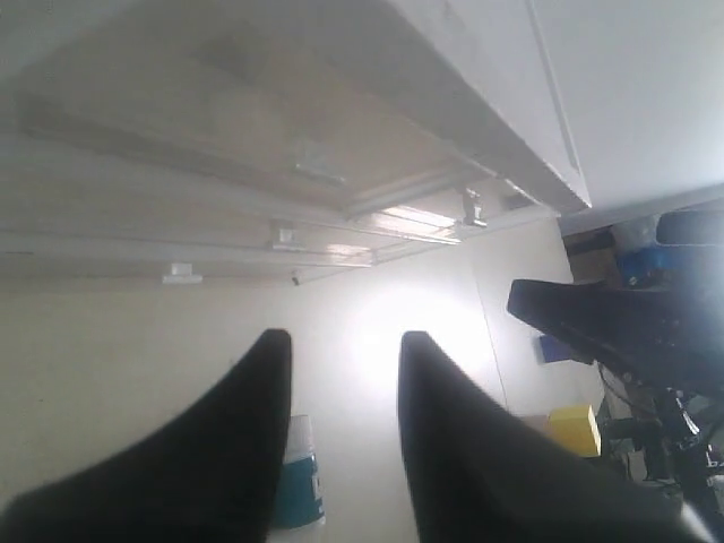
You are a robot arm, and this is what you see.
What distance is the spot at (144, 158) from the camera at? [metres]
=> about 0.148 metres
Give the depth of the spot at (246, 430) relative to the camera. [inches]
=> about 3.1 inches
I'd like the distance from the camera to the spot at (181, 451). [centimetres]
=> about 7.1 centimetres
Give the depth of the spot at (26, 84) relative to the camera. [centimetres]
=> about 10.4 centimetres
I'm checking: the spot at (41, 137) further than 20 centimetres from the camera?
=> no
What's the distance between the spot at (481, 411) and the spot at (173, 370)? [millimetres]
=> about 282 millimetres
